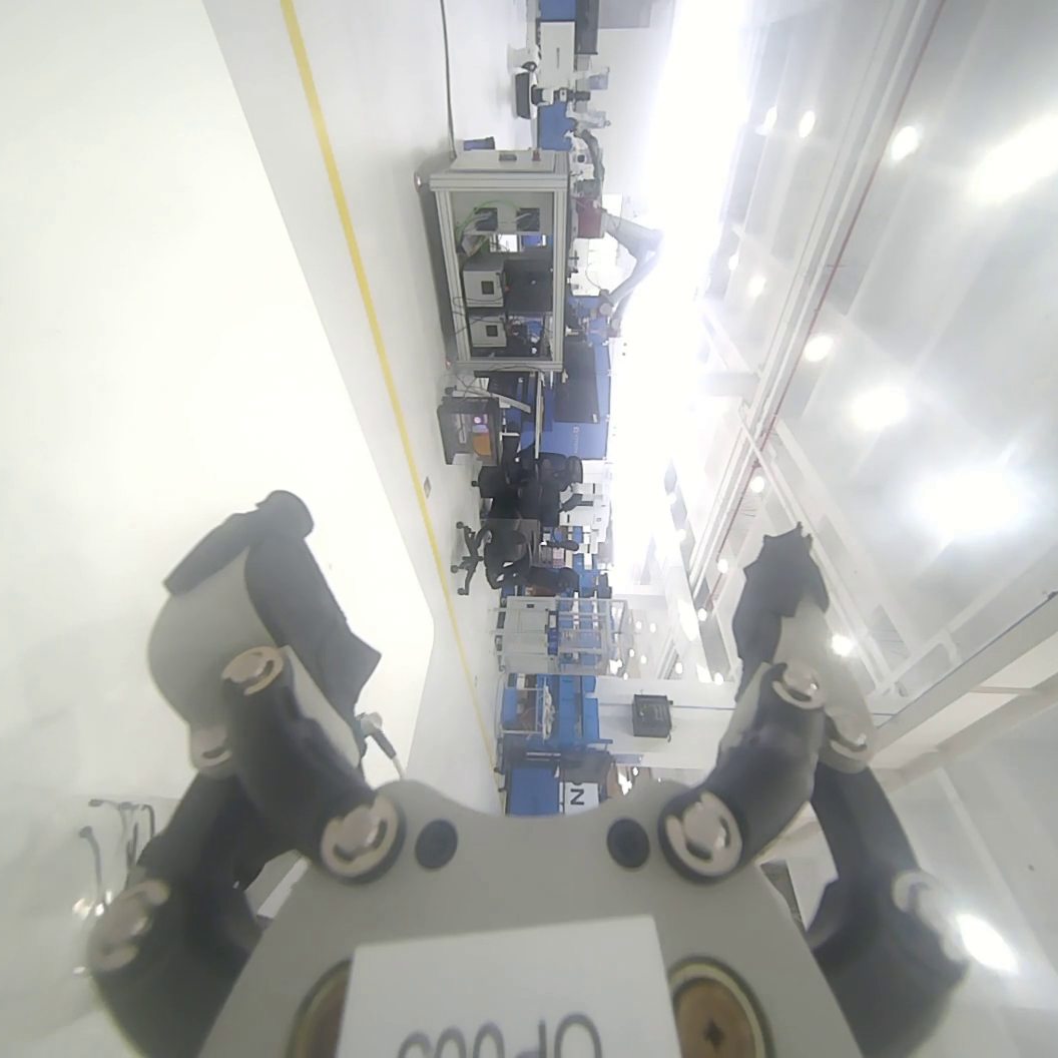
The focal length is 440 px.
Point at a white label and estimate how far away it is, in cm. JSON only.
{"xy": [544, 990], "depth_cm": 5.3}
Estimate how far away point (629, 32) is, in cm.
530.2
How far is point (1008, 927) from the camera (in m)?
3.388
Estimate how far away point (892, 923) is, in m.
0.067
